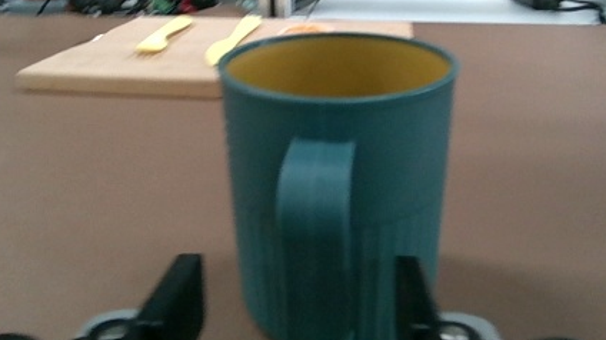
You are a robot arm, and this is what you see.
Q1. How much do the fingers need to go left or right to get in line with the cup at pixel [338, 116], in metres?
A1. Estimate: 0.012m to the right.

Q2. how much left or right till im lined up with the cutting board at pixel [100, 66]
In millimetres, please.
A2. Best guess: 188mm to the left.

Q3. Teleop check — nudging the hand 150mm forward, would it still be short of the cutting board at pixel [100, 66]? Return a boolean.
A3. True

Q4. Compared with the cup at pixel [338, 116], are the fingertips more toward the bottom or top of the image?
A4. The fingertips are nearer the bottom of the image than the cup at pixel [338, 116].

